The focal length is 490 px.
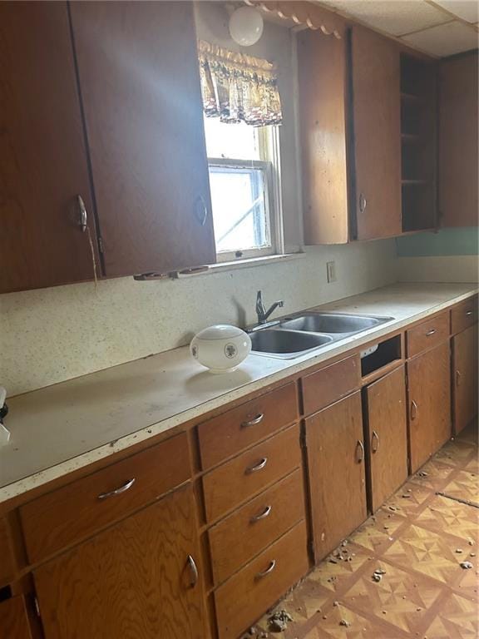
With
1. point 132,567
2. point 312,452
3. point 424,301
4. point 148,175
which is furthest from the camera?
point 424,301

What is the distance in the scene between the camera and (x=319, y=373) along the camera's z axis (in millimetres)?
1834

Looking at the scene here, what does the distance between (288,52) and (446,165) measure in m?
1.31

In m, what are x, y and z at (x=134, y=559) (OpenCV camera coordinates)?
(-0.27, 0.62, 1.26)

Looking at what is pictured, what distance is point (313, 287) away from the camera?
9.05ft

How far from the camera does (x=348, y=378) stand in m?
1.99

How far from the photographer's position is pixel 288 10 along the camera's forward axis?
2014 mm

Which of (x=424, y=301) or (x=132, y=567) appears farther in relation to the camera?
(x=424, y=301)

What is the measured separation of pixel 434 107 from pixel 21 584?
3228mm

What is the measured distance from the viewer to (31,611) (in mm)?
1079

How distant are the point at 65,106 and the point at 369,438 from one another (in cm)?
171

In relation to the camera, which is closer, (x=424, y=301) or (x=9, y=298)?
(x=9, y=298)

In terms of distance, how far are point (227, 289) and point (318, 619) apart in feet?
4.45

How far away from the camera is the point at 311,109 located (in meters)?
2.50

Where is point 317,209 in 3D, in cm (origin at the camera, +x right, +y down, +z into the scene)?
(41, -58, 258)

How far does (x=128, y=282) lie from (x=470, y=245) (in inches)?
95.0

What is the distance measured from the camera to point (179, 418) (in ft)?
4.38

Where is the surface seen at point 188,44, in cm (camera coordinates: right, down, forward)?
(-17, -90, 161)

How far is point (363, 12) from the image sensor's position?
230 cm

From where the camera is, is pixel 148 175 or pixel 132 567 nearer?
pixel 132 567

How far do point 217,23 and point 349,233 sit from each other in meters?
1.13

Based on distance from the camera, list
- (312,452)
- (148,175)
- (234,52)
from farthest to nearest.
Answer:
(234,52)
(312,452)
(148,175)

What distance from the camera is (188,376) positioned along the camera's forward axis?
5.48ft
